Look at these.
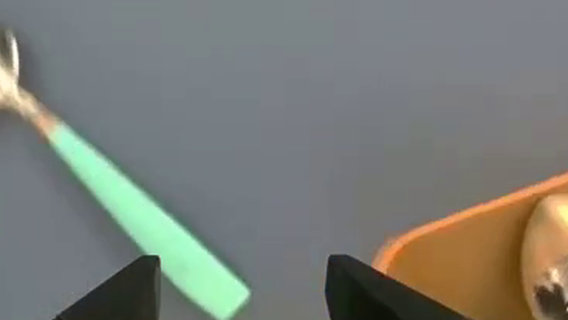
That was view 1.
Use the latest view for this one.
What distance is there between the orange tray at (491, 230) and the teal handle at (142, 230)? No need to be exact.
Roughly 14 cm

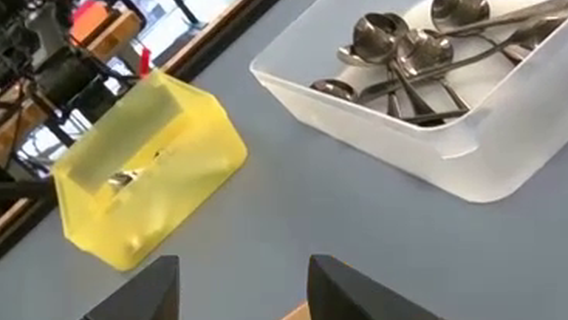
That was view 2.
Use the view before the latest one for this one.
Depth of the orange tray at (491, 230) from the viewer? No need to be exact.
Roughly 21 cm

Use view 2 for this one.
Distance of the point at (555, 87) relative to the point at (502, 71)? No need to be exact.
Roughly 10 cm

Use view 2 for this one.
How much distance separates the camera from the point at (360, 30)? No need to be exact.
Roughly 46 cm

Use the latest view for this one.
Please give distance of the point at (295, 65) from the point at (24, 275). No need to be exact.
Roughly 43 cm

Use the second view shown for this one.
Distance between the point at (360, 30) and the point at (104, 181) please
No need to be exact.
Roughly 38 cm

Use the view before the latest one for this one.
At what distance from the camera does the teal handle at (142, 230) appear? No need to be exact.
Roughly 21 cm

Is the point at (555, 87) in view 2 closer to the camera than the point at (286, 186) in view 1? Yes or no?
No

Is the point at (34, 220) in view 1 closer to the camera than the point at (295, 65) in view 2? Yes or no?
Yes

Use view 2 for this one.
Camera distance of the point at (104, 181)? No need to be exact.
Roughly 65 cm

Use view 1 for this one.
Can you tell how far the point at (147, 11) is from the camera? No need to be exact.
Roughly 23 cm

